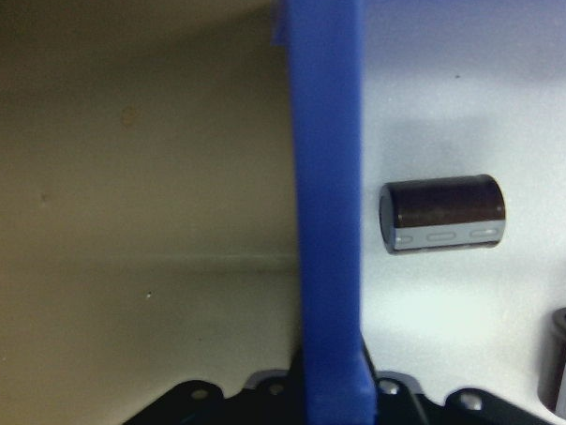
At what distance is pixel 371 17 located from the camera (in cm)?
19.7

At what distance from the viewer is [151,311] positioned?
0.764 feet

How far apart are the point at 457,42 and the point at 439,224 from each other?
0.09 m

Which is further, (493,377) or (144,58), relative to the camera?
(493,377)

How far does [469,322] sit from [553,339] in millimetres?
44

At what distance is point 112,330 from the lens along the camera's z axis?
0.23m

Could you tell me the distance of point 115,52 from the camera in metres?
0.20

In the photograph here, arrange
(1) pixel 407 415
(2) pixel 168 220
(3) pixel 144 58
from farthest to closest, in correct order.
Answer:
(2) pixel 168 220, (3) pixel 144 58, (1) pixel 407 415

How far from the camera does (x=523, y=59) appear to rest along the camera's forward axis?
203 mm

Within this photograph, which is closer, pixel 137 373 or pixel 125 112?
pixel 125 112

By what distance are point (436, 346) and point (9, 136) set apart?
242 millimetres

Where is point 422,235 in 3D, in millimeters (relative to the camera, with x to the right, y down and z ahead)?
(60, 10, 185)

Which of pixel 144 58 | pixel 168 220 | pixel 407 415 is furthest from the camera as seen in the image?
pixel 168 220

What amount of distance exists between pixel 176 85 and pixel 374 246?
125 millimetres

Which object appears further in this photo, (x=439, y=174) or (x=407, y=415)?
(x=439, y=174)

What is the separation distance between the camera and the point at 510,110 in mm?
209

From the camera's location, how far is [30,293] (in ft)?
0.75

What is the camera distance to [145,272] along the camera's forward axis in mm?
227

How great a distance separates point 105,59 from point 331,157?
16.2 centimetres

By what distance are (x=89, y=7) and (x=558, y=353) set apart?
0.943 ft

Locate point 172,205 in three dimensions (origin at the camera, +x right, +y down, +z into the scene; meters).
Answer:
(-0.055, -0.003, 0.219)

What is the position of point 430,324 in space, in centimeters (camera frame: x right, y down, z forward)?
(8.0, 6.1, 23.4)

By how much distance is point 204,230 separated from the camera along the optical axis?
22.3cm
